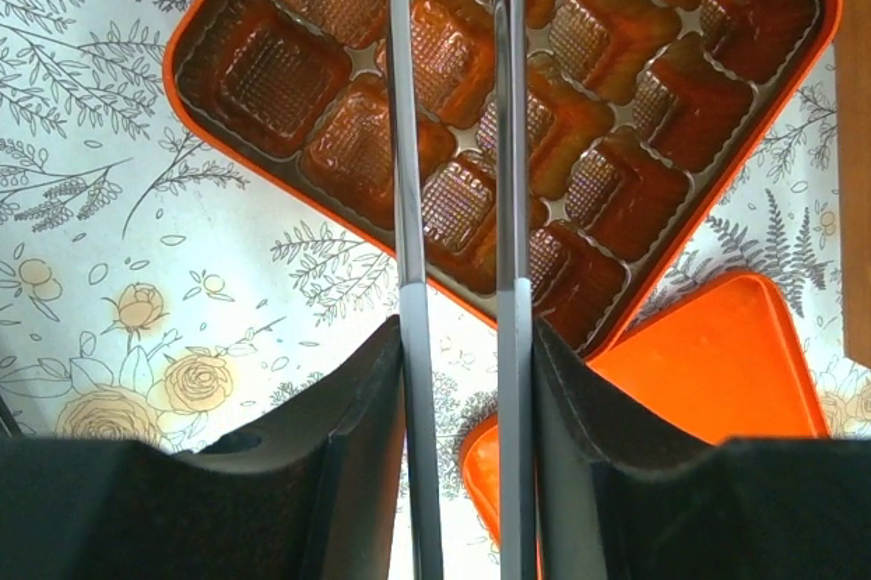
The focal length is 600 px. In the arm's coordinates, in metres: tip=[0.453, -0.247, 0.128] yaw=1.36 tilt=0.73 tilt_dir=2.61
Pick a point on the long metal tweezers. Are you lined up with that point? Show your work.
Long metal tweezers: pixel (407, 248)
Going straight down, the gripper lands at: (423, 274)
Error right in the picture ≈ -0.017 m
Error up in the picture ≈ 0.023 m
Picture right, in the arm's axes = (cos(yaw), sin(yaw)) = (cos(1.36), sin(1.36)) = (0.209, 0.978)
Picture up, in the arm's axes = (-sin(yaw), cos(yaw)) = (-0.978, 0.209)
Move = error right × picture right + error up × picture up = -0.017 × (0.209, 0.978) + 0.023 × (-0.978, 0.209) = (-0.026, -0.012) m
New position = tip + move = (0.453, -0.247) + (-0.026, -0.012) = (0.427, -0.259) m
Distance to move = √((-0.026)² + (-0.012)²) = 0.029 m
Lined up (within 0.02 m)? 0.029 ≥ 0.02, so no
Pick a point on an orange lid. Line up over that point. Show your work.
Orange lid: pixel (708, 364)
Going straight down, the gripper lands at: (423, 274)
Error right in the picture ≈ 0.160 m
Error up in the picture ≈ -0.069 m
Picture right, in the arm's axes = (cos(yaw), sin(yaw)) = (cos(1.36), sin(1.36)) = (0.209, 0.978)
Picture up, in the arm's axes = (-sin(yaw), cos(yaw)) = (-0.978, 0.209)
Move = error right × picture right + error up × picture up = 0.160 × (0.209, 0.978) + (-0.069) × (-0.978, 0.209) = (0.101, 0.142) m
New position = tip + move = (0.453, -0.247) + (0.101, 0.142) = (0.554, -0.105) m
Distance to move = √(0.101² + 0.142²) = 0.174 m
Lined up before the move (within 0.02 m)? 0.174 ≥ 0.02, so no
